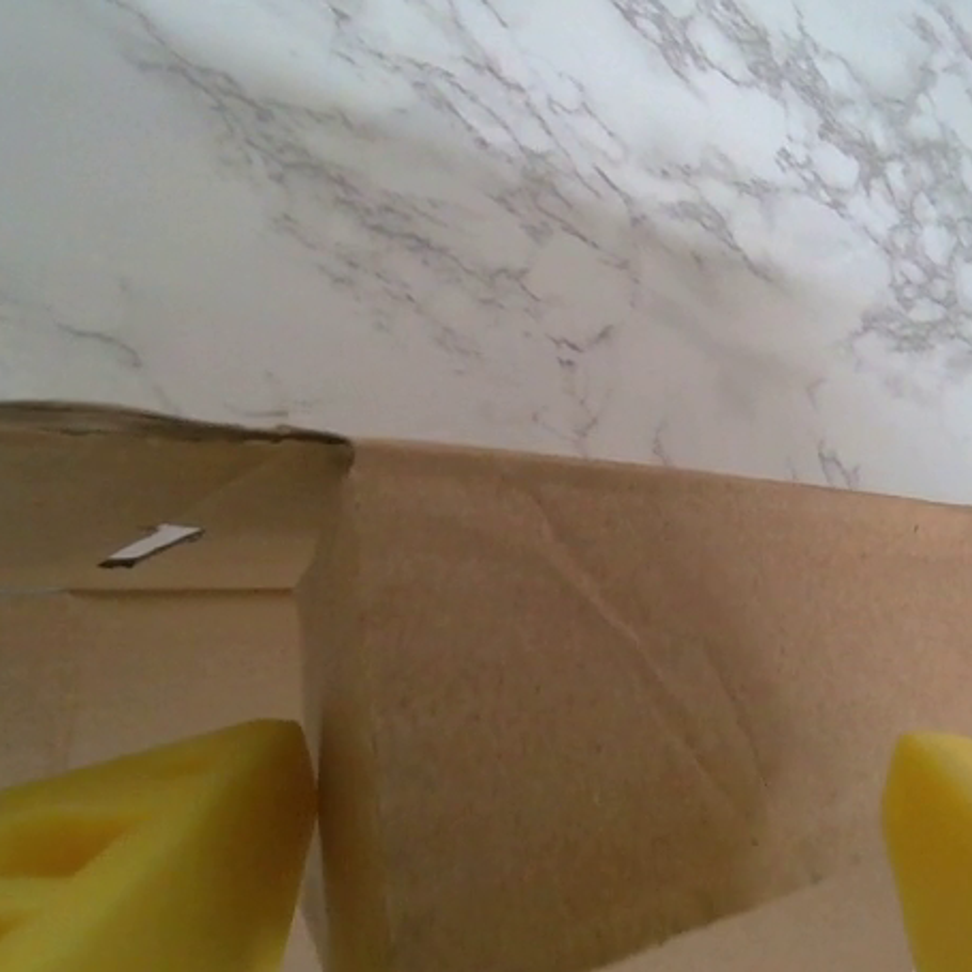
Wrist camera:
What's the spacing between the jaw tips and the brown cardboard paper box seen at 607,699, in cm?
0.9 centimeters
